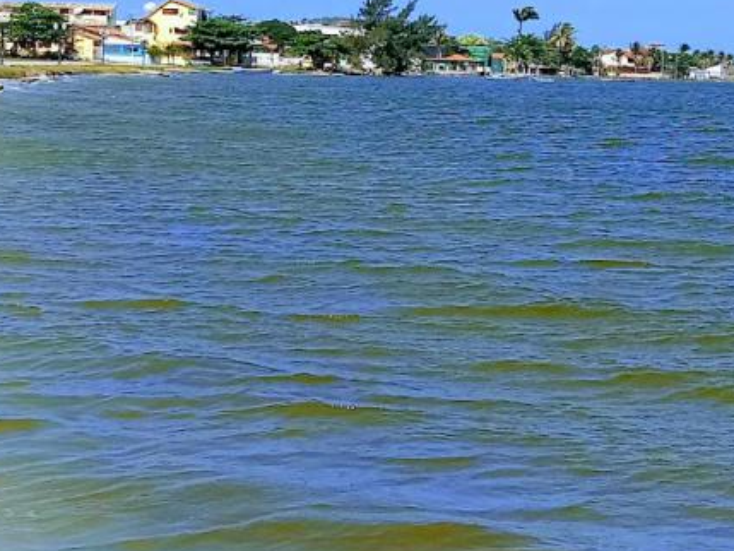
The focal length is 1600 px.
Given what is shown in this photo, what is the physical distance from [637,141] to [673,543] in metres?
42.4

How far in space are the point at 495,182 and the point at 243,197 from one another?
6.55 m

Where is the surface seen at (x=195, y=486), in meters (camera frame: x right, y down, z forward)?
(-0.83, 1.02, 7.74)

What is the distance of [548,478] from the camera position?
8.19 meters

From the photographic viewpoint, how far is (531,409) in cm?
985

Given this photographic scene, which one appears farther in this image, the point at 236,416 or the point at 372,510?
the point at 236,416

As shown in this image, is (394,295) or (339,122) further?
(339,122)

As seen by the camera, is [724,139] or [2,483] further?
[724,139]

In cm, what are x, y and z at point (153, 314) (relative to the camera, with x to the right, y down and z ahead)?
(-173, 31, 1289)

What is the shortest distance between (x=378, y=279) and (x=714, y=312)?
3215 mm

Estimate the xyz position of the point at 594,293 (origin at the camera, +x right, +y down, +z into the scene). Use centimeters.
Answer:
(204, 15, 1475)

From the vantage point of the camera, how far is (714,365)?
11.5 meters

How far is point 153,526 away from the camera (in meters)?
7.05

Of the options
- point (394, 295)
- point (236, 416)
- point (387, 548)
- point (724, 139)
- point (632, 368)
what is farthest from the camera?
point (724, 139)

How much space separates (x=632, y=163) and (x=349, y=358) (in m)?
26.2

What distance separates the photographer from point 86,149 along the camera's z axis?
3345cm

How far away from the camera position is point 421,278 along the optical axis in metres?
15.6

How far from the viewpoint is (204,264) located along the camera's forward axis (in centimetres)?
1609

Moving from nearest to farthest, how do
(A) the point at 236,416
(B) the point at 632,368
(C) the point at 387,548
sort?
(C) the point at 387,548 → (A) the point at 236,416 → (B) the point at 632,368

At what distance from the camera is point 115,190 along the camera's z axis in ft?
79.2

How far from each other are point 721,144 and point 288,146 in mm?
15320

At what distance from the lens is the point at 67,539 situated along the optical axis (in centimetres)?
680

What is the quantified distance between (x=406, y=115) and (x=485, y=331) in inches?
2127
